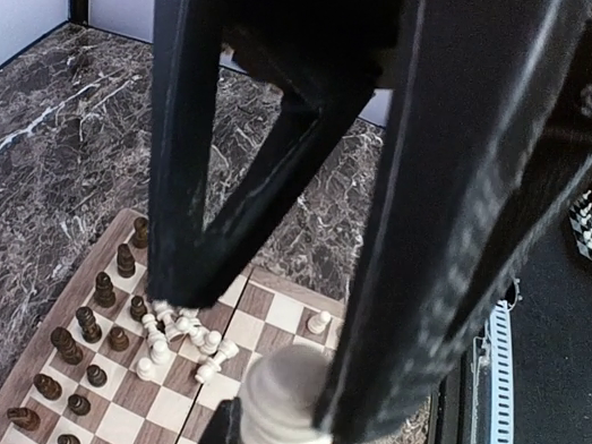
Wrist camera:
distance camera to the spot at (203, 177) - 69 millimeters
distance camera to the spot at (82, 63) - 510 millimeters
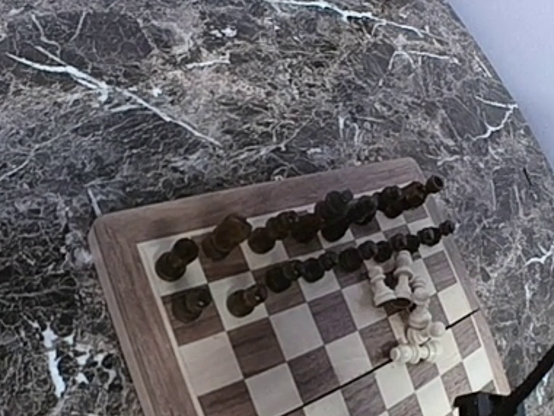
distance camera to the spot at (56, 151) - 300 millimeters
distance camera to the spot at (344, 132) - 443 millimeters
